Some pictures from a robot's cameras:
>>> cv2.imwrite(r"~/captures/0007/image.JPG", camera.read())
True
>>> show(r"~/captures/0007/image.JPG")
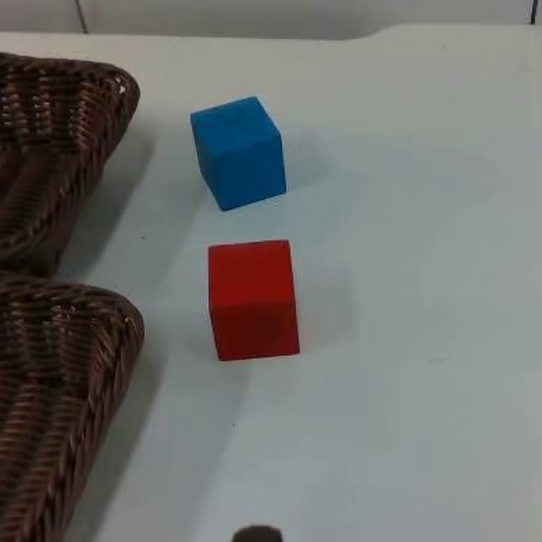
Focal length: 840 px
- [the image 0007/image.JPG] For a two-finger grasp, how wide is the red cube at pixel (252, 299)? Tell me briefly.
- Looks like 0.048 m.
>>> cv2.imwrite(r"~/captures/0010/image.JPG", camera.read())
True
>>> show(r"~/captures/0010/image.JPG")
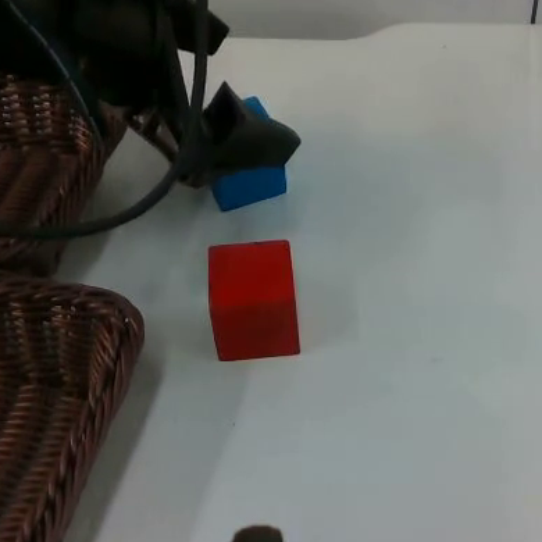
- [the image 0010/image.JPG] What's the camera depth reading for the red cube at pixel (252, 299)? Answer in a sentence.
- It's about 0.462 m away.
